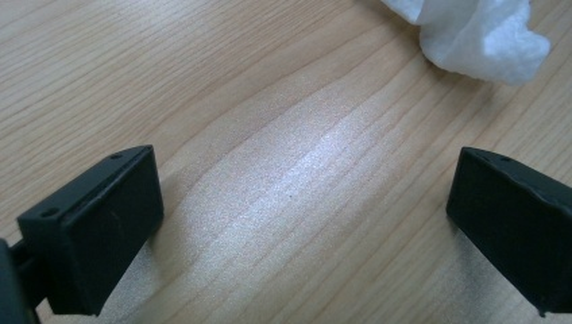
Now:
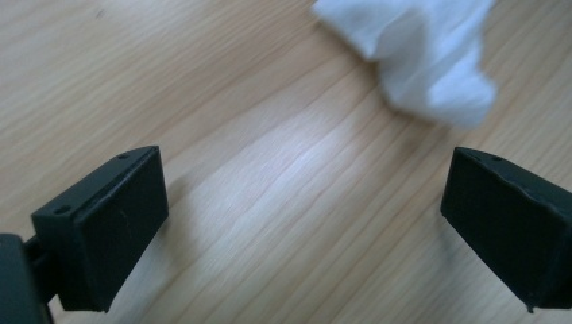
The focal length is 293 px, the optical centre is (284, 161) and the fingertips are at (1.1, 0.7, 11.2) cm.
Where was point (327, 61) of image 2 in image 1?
[369, 30]
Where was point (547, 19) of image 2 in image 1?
out of view
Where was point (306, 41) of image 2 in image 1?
[347, 12]
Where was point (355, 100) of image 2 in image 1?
[397, 67]
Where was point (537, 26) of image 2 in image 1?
out of view
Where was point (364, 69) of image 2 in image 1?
[405, 38]
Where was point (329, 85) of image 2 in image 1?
[373, 51]
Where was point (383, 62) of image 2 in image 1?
[428, 27]
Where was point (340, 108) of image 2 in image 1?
[382, 74]
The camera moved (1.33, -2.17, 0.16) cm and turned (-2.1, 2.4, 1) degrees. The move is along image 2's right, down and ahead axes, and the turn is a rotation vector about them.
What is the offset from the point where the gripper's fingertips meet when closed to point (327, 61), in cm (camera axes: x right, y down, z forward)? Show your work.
Match in image 1: (369, 30)
Lens distortion: small
With the camera's turn undone = (369, 30) rotated by (2.1, -2.4, -1) degrees = (355, 17)
Shift in y = 17 - 61 = -44 px
Pixels from centre = 17 - 161 = -144 px
Depth = (focal length * move down - pixels from centre * move ahead) / shift = (293 * (-2.17) - (-144) * 0.16) / (-44) = (-635.81 - (-23.04)) / (-44) = -612.77 / (-44) = 13.9 cm
Right of the camera = (x - centre x) * depth / focal length = (327 - 284) * 13.9 / 293 = 2.0 cm
Down from the camera = (y - centre y) * depth / focal length = (61 - 161) * 13.9 / 293 = -4.7 cm
From the fingertips = (right, down, depth) - fingertips = (2.0, -4.7, 13.9) - (1.1, 0.7, 11.2) = (0.9, -5.4, 2.7) cm
Between the fingers? no
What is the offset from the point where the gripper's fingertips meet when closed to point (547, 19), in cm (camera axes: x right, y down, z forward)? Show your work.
Match in image 1: out of view, so can't triangulate
Depth ≈ 14.3 cm
Right of the camera = (x - centre x) * depth / focal length = (547 - 284) * 14.3 / 293 = 12.8 cm
Down from the camera = (y - centre y) * depth / focal length = (19 - 161) * 14.3 / 293 = -6.9 cm
From the fingertips = (right, down, depth) - fingertips = (12.8, -6.9, 14.3) - (1.1, 0.7, 11.2) = (11.7, -7.6, 3.1) cm
Between the fingers? no
